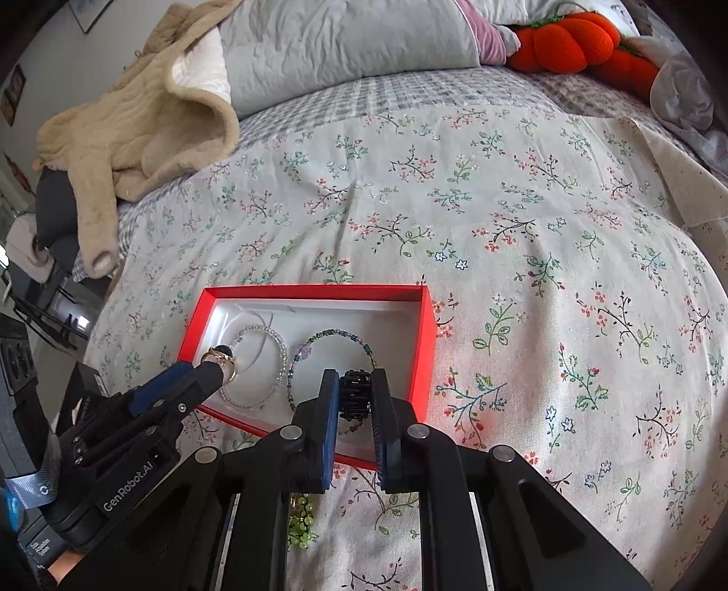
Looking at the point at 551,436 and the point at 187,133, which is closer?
the point at 551,436

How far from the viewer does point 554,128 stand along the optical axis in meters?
0.23

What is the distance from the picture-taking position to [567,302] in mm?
161

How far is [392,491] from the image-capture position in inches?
2.57

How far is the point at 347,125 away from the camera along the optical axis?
0.33 m

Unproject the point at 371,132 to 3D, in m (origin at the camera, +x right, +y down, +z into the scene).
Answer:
(0.020, -0.227, 0.313)

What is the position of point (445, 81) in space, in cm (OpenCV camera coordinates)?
(16.4, -41.4, 36.6)

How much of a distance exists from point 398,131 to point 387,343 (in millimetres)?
289

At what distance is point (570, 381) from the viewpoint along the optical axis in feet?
0.45

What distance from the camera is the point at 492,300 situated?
0.18 metres

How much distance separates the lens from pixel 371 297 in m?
0.16

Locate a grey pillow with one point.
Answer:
(345, 41)

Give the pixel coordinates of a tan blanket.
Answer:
(136, 118)

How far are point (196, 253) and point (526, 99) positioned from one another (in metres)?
0.55

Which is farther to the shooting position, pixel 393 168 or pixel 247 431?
pixel 393 168

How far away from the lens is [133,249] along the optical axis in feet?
1.66

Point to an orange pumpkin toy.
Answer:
(573, 38)

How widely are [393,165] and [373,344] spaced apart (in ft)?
0.82

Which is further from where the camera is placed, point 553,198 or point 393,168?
point 393,168

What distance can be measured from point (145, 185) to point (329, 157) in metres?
0.64
